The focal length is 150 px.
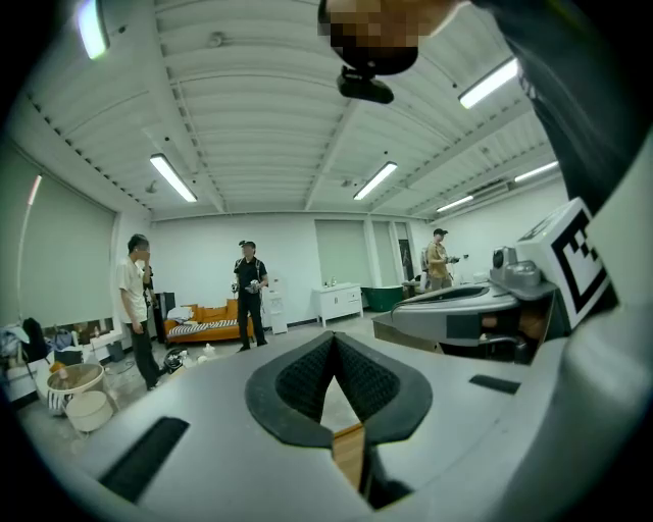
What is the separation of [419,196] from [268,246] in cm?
410.0

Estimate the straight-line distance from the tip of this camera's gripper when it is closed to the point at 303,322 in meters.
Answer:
3.514

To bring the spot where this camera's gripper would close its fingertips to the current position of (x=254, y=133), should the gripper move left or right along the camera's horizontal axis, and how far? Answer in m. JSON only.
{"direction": "left", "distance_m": 0.934}

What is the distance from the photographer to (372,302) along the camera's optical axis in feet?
11.692

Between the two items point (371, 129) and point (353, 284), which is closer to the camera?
point (371, 129)

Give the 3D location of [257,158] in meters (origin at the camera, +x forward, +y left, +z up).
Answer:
(1.885, 1.072, 1.463)

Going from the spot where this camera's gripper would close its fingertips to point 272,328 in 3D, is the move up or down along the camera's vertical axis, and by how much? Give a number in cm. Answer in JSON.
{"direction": "down", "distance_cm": 131.1}

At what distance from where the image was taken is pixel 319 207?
3.653m

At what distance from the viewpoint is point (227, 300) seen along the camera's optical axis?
276.5 centimetres

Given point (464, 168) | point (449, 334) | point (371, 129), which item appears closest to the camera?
point (449, 334)

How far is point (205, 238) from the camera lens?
2.779 meters

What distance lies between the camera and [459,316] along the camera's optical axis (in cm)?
9.2

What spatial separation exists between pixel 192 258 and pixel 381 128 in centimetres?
408.8

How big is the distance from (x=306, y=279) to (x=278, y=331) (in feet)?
4.161

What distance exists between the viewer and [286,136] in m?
1.599

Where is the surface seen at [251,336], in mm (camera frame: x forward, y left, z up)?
(2492, 1476, -1434)

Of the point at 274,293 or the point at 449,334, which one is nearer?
the point at 449,334

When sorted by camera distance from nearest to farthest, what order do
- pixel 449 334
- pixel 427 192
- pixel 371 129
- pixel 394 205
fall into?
pixel 449 334 < pixel 371 129 < pixel 427 192 < pixel 394 205

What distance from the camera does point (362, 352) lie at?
0.080 meters

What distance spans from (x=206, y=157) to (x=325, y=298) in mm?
3139

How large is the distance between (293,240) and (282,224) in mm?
445

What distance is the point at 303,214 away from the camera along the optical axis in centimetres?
366.4

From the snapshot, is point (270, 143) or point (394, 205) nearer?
point (270, 143)

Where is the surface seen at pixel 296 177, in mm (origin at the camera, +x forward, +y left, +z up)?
(2539, 629, 1455)

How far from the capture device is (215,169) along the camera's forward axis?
186.3 centimetres

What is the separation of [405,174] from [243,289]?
3.506 meters

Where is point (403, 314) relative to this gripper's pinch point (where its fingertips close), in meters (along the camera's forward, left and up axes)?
(0.019, -0.057, 0.003)
